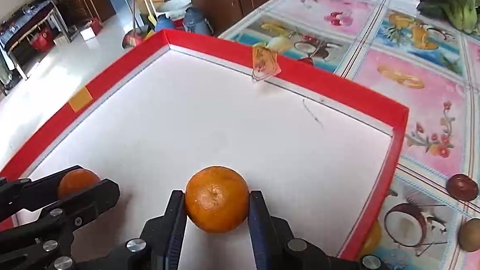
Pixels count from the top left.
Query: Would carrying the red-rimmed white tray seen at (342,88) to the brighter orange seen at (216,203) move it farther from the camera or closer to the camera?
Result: Closer.
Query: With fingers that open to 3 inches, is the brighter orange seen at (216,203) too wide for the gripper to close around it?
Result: No.
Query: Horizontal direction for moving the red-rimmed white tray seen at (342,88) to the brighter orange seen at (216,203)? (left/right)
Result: Left.
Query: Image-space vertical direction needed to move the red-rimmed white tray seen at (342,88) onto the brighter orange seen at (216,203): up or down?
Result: Down.
